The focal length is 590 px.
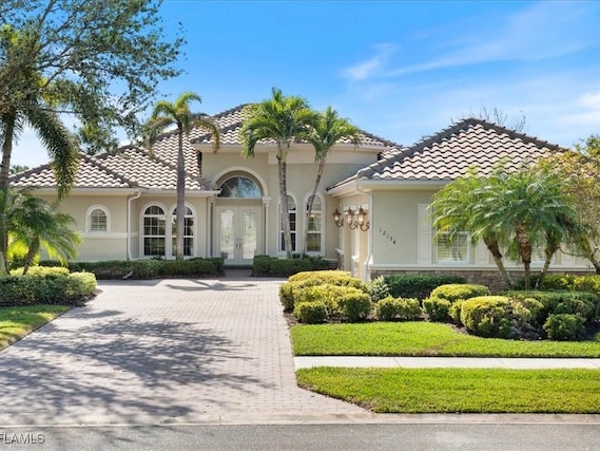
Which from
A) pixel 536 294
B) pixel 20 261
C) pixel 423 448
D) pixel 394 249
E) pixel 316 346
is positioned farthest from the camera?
pixel 20 261

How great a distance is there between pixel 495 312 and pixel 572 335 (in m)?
1.42

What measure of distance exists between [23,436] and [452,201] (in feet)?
34.0

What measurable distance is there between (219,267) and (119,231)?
406 centimetres

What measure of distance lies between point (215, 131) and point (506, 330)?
1573cm

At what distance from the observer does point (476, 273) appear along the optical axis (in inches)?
625

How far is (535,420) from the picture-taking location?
6605 millimetres

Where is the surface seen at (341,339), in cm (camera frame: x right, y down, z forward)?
(73, 202, 1046)

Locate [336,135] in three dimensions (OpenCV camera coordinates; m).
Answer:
(1.39, -3.38, 22.23)

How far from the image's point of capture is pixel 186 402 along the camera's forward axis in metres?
7.14

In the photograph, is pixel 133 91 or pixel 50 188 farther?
pixel 50 188

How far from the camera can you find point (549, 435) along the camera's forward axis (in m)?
6.17

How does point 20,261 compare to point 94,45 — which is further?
point 20,261

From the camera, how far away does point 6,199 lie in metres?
15.6

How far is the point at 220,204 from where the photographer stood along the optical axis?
86.3 feet

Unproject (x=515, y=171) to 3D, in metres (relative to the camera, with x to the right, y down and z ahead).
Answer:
(5.45, -1.36, 14.89)

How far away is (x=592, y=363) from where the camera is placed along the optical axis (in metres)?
9.04

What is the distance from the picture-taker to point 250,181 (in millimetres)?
26334

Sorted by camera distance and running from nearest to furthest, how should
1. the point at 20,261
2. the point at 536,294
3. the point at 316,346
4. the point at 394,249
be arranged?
the point at 316,346, the point at 536,294, the point at 394,249, the point at 20,261

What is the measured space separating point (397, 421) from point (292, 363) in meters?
2.80

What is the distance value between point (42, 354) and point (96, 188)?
1330 centimetres

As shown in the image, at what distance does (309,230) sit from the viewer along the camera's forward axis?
82.7 feet
